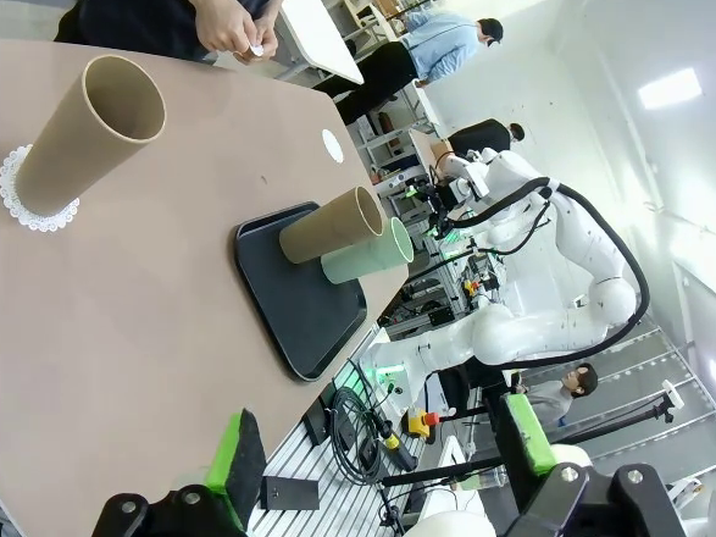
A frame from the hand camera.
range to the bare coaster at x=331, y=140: 111.2 cm
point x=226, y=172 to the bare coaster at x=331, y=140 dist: 50.4 cm
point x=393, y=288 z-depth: 113.1 cm
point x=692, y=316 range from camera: 347.8 cm
